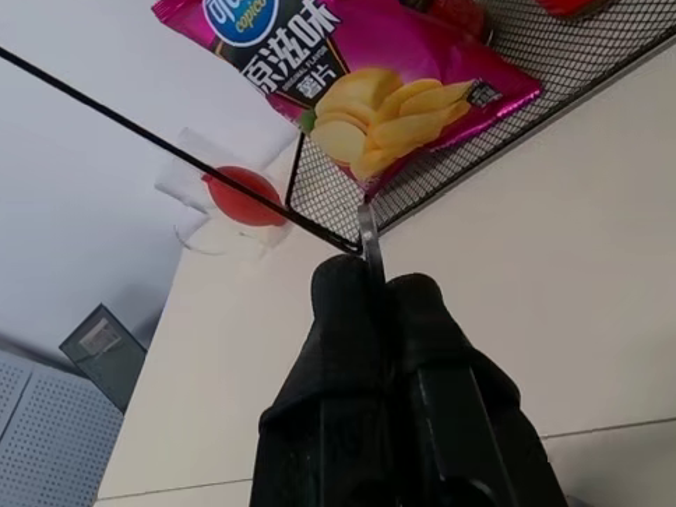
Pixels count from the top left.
Given the spot at (x=349, y=118) and the spot at (x=622, y=485), return the one farther from the camera. Probably the spot at (x=349, y=118).
Is the spot at (x=287, y=440) set back farther from the camera than the spot at (x=672, y=219)? No.
Camera-to-spot at (x=351, y=21) range? It's 28.4 centimetres away.
How far is the spot at (x=577, y=299) from where the picture was taken? About 23.2 centimetres.
Quick check: how far is the spot at (x=349, y=118) from the spot at (x=672, y=219)? I'd say 17.7 centimetres.
